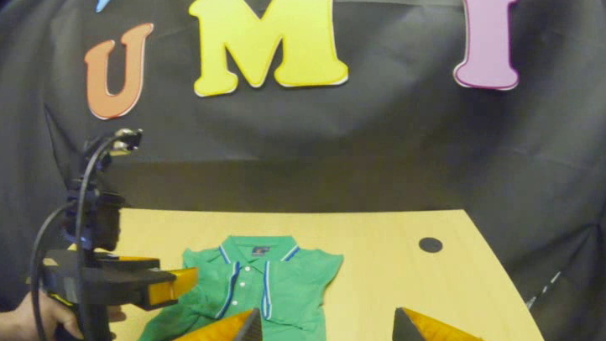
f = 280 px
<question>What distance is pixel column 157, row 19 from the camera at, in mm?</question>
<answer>About 505 millimetres.</answer>
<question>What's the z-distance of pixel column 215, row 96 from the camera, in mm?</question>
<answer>About 569 millimetres.</answer>
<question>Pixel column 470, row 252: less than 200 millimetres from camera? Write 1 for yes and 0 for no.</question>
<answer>0</answer>
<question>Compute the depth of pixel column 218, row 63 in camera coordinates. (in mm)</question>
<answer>About 535 millimetres.</answer>
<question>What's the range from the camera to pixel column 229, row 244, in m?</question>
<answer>About 0.563 metres.</answer>
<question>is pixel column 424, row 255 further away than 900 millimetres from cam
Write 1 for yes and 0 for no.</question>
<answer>0</answer>
